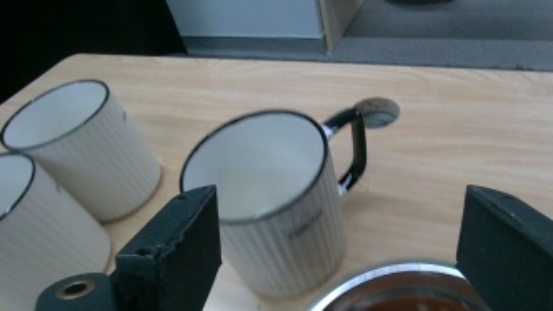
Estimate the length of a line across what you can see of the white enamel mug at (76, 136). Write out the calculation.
Physical size ≈ 12.4 cm
Endpoints: (38, 98), (142, 203)
Size in the image = √((142 - 38)² + (203 - 98)²) = 148 px
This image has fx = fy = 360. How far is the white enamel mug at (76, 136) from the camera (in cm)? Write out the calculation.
Depth = focal length × physical size / size in the image = 360 × 12.4 / 148 = 30.2 cm
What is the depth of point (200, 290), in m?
0.081
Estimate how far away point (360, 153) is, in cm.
27.7
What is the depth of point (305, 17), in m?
1.533
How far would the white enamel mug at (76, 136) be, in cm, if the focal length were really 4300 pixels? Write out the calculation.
Depth = focal length × physical size / size in the image = 4300 × 12.4 / 148 = 360.3 cm
